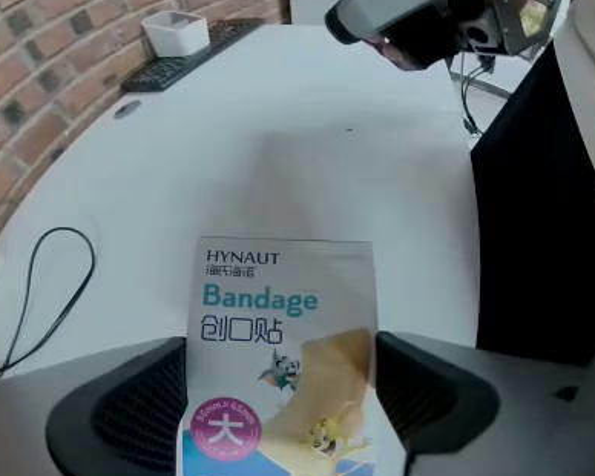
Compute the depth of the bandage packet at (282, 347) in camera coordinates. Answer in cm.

Roughly 9.7 cm.

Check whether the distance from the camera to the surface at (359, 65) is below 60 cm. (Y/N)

Y.

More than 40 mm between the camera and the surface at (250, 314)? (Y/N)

Y.

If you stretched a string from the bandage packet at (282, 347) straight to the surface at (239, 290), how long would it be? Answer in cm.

Roughly 3.1 cm.

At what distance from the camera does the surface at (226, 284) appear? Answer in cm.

Roughly 10.1 cm.

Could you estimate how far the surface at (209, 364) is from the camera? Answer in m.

Roughly 0.093 m.

